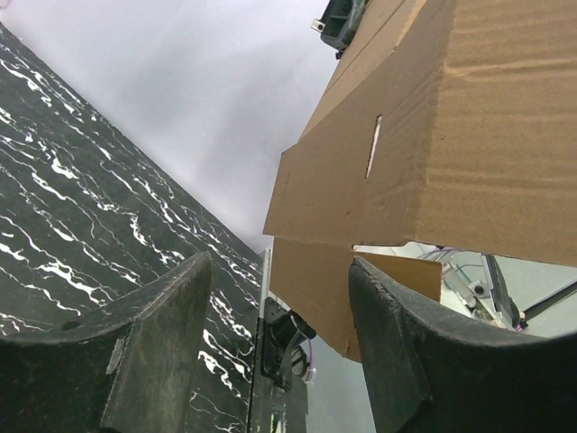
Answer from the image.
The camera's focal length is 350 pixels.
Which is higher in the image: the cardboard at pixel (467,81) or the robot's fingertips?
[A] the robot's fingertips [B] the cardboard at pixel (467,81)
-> B
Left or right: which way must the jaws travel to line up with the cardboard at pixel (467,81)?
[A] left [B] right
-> B
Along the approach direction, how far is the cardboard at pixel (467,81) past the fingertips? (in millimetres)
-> 15 millimetres
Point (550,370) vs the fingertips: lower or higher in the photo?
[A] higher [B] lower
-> B
